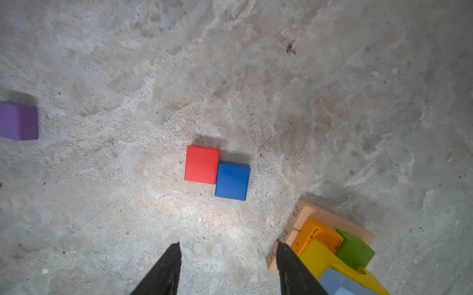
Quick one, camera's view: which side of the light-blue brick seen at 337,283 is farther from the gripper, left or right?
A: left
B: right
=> B
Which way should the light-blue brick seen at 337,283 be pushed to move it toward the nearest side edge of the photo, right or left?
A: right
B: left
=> A
